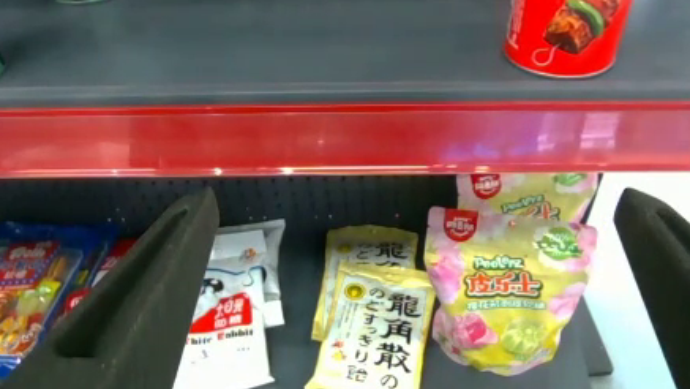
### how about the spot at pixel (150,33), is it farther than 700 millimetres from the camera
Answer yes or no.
no

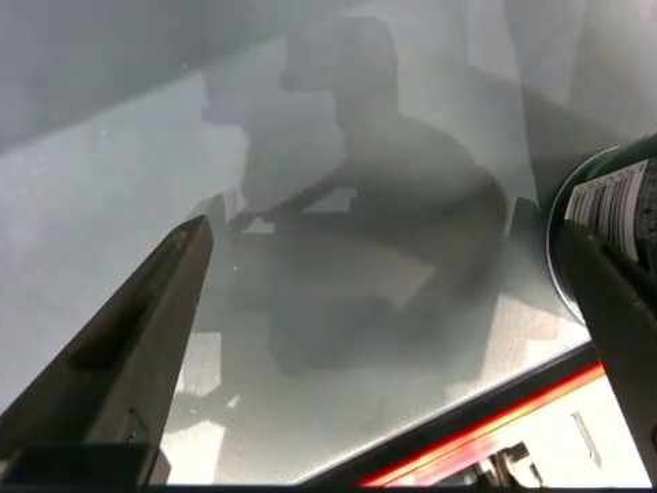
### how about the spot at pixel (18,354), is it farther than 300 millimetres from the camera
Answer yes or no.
no

